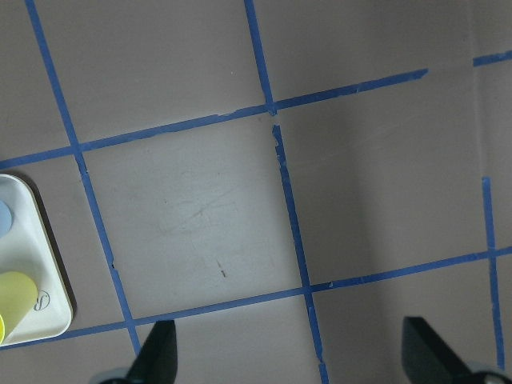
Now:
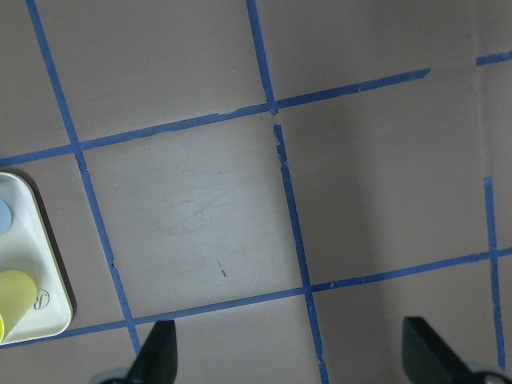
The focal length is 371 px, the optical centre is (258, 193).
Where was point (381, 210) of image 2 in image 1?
[379, 210]
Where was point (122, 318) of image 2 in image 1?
[122, 318]
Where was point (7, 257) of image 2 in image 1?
[7, 258]
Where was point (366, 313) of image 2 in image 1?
[365, 313]
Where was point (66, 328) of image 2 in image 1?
[67, 329]
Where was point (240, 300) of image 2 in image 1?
[240, 300]
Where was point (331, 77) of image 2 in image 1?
[329, 78]
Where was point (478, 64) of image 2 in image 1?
[475, 64]
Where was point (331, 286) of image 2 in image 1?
[330, 286]
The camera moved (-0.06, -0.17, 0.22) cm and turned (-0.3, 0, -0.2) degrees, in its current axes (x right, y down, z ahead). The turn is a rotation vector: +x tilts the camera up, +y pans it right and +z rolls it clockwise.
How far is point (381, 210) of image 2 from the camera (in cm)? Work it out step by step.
Same point in image 1: (379, 210)
Lens distortion: small
Corrected for the turn = (379, 210) rotated by (0.3, 0, 0.2) degrees = (379, 208)
Shift in x = 379 - 381 = -2 px, too small to triangulate
Depth by eye ~ 46.2 cm
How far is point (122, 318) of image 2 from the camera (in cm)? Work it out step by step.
Same point in image 1: (122, 318)
Lens distortion: small
Corrected for the turn = (122, 318) rotated by (0.3, 0, 0.2) degrees = (122, 315)
Shift in y = 315 - 318 = -3 px, too small to triangulate
Depth by eye ~ 49.6 cm
